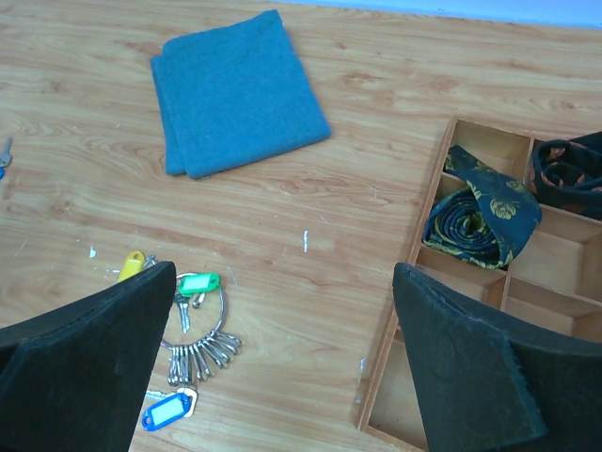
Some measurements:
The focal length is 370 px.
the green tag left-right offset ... Left 9.9 cm
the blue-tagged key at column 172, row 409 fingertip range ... 27.8 cm
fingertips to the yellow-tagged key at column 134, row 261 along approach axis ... 15.6 cm
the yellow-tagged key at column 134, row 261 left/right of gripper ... Left
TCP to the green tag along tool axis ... 12.4 cm
